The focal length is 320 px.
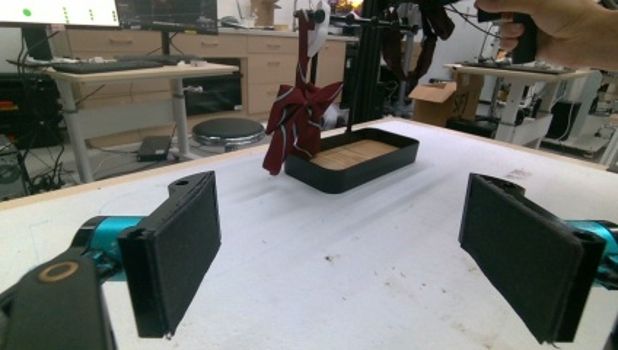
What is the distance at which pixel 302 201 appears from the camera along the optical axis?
34.3cm

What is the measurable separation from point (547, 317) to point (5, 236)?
36.1 cm

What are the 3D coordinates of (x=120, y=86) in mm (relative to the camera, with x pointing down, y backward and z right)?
(-610, -2178, -1310)

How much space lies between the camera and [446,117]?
2234 mm

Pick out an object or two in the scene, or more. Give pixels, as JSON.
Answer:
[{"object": "black wood-bottomed tray", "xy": [353, 156]}]

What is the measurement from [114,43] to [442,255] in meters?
2.480

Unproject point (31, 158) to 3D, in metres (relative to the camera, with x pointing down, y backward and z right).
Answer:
(-0.112, -2.118, -1.876)

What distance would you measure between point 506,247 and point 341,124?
99.45 inches

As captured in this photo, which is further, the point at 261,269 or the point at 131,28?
the point at 131,28

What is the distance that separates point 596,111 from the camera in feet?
10.362

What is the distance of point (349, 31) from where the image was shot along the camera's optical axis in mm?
3581

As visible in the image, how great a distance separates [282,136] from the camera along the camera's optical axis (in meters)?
0.337

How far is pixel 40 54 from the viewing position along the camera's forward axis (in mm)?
1343

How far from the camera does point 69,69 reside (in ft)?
3.812

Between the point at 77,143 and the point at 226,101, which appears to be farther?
the point at 226,101

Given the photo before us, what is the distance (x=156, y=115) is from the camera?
6.054 feet

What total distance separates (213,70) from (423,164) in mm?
1359

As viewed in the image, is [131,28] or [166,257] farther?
[131,28]
